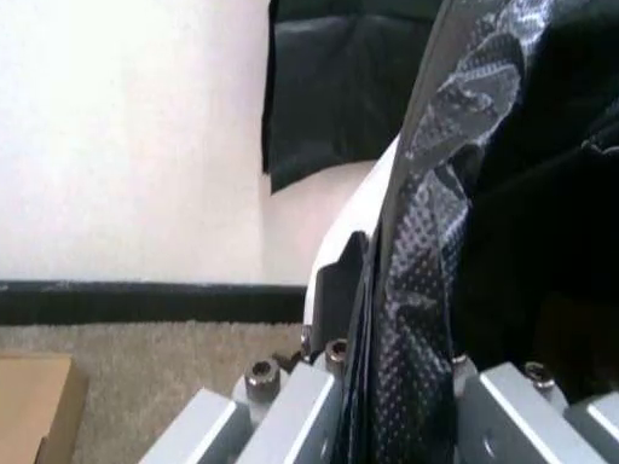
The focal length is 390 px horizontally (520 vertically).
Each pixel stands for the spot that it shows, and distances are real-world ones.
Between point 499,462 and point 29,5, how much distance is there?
1.345 feet

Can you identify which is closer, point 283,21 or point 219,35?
point 283,21

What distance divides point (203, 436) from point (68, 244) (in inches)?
17.77

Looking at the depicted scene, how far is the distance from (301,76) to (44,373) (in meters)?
0.33

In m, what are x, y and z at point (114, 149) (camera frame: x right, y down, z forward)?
(-0.193, -0.061, 0.404)

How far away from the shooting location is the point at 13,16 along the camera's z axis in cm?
33.9

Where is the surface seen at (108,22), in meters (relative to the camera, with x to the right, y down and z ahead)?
(-0.170, -0.133, 0.350)

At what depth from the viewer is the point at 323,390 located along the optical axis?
0.263ft

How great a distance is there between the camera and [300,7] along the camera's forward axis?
0.30 m

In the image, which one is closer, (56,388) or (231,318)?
(56,388)

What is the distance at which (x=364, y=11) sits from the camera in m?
0.33

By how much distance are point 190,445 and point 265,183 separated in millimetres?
388

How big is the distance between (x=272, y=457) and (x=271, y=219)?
16.35 inches

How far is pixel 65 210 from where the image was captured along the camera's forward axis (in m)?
0.43

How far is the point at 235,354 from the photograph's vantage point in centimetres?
51.8

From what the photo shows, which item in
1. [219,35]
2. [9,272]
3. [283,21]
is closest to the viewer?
[283,21]

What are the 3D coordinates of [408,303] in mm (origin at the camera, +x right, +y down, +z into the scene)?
(22, 12, 83)

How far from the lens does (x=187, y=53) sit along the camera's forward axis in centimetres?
37.0

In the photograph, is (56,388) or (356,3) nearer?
(356,3)

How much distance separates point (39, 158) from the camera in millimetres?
399

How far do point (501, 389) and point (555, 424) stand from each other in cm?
1.1

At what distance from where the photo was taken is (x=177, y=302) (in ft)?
1.68

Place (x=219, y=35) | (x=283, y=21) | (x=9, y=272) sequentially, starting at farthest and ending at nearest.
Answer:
(x=9, y=272)
(x=219, y=35)
(x=283, y=21)
